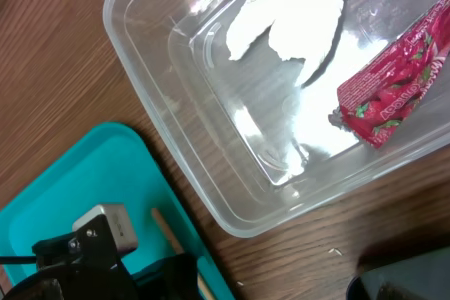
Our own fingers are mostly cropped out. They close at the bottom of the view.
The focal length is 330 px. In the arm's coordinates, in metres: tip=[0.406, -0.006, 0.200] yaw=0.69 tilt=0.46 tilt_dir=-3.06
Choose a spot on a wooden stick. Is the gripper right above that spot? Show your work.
Wooden stick: at (170, 235)
Spot straight below the gripper: (306, 180)
Gap right in the image ~ -0.137 m
Gap up in the image ~ -0.069 m
Image right, in the arm's axes = (cos(yaw), sin(yaw)) = (cos(0.69), sin(0.69)) = (0.771, 0.637)
Image up, in the arm's axes = (-sin(yaw), cos(yaw)) = (-0.637, 0.771)
Move = gap right * image right + gap up * image up = -0.137 * (0.771, 0.637) + (-0.069) * (-0.637, 0.771) = (-0.062, -0.140) m
Target = tip + move = (0.406, -0.006) + (-0.062, -0.140) = (0.344, -0.146) m
Distance to move = sqrt((-0.062)**2 + (-0.140)**2) = 0.153 m
Lined up (within 0.02 m)? 0.153 >= 0.02, so no
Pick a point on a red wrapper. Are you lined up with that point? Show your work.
Red wrapper: at (381, 94)
Spot straight below the gripper: (306, 180)
Gap right in the image ~ 0.052 m
Gap up in the image ~ 0.069 m
Image right, in the arm's axes = (cos(yaw), sin(yaw)) = (cos(0.69), sin(0.69)) = (0.771, 0.637)
Image up, in the arm's axes = (-sin(yaw), cos(yaw)) = (-0.637, 0.771)
Move = gap right * image right + gap up * image up = 0.052 * (0.771, 0.637) + 0.069 * (-0.637, 0.771) = (-0.004, 0.086) m
Target = tip + move = (0.406, -0.006) + (-0.004, 0.086) = (0.402, 0.080) m
Distance to move = sqrt((-0.004)**2 + 0.086**2) = 0.086 m
Lined up (within 0.02 m)? 0.086 >= 0.02, so no
